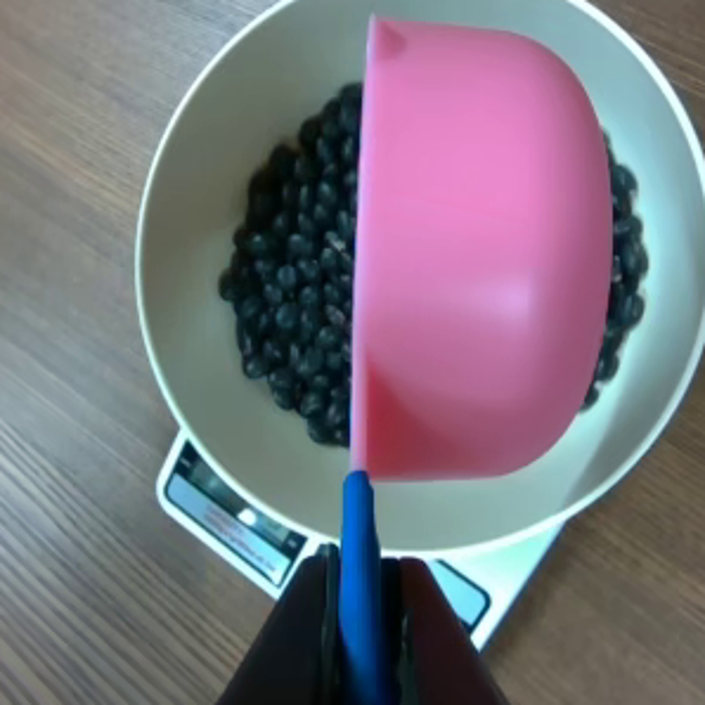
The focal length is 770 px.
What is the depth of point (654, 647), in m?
0.287
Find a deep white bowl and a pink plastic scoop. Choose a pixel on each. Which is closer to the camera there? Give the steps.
Deep white bowl: at (176, 197), depth ~ 24.9 cm
Pink plastic scoop: at (483, 244), depth ~ 10.4 cm
Compare the depths: 10.4 < 24.9
Closer: pink plastic scoop
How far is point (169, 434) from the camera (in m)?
0.358
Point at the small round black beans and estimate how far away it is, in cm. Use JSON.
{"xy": [282, 294], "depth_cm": 26.9}
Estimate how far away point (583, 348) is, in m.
0.112
